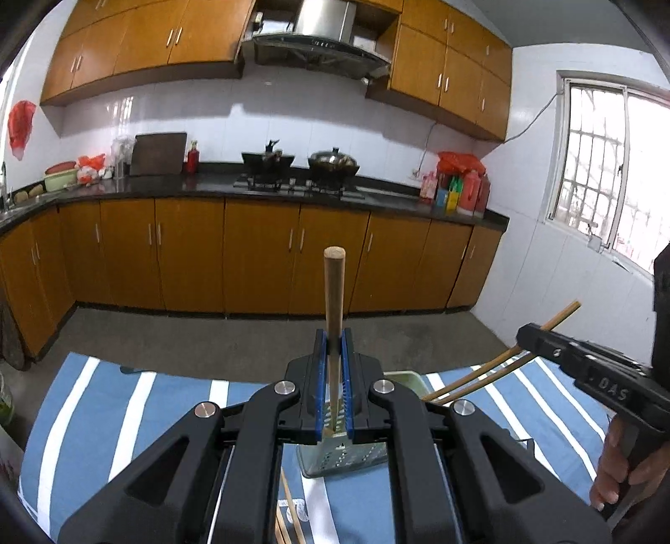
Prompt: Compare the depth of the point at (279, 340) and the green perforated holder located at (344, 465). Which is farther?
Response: The point at (279, 340).

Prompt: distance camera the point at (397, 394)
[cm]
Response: ~6.9 cm.

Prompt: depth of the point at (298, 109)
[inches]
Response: ~58.5 in.

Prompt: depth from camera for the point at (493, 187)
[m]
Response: ~1.767 m.

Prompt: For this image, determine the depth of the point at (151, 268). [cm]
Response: ~115.3 cm.

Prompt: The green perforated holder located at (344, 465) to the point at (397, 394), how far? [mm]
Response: ~275 mm.

